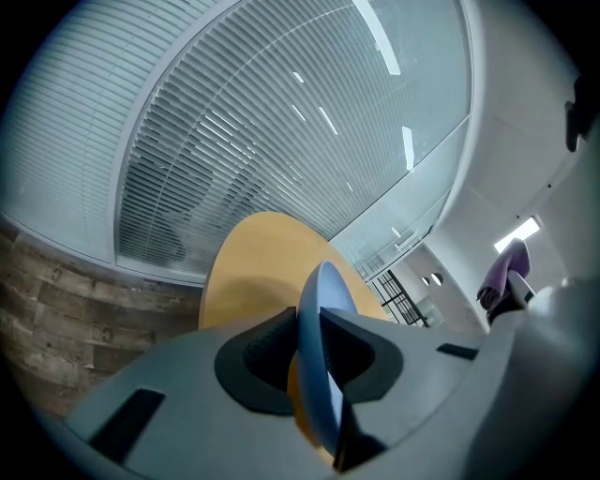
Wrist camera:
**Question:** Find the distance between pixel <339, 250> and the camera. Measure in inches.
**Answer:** Around 47.3 in.

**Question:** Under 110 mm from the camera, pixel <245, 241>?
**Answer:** No.

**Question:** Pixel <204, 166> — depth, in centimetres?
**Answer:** Around 37.6 cm.

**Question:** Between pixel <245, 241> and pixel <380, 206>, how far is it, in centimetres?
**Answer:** Around 98.4 cm.

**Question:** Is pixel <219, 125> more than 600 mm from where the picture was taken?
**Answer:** No.

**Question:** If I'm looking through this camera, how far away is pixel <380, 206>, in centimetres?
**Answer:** Around 93.8 cm.

